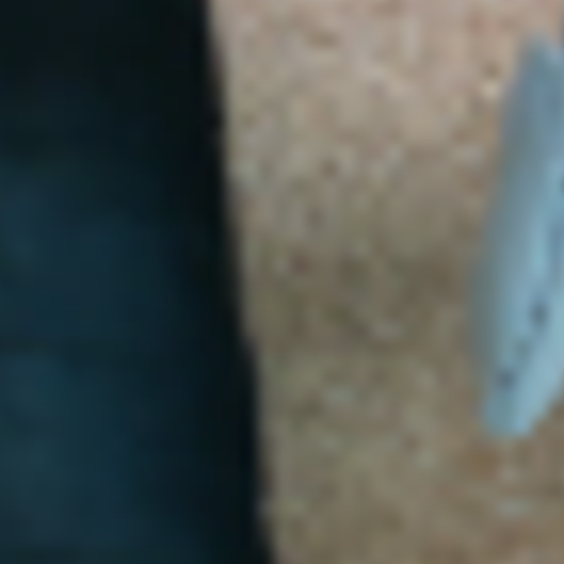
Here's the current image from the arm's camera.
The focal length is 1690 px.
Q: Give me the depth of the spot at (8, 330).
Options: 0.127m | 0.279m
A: 0.127m
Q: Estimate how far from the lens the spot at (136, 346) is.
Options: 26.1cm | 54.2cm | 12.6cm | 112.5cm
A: 12.6cm
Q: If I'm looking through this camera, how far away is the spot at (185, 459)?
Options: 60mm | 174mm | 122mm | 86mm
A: 122mm
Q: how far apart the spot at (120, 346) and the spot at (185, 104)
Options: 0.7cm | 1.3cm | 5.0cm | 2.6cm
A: 2.6cm
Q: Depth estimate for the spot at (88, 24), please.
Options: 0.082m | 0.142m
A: 0.142m
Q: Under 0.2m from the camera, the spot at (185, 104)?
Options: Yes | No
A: Yes
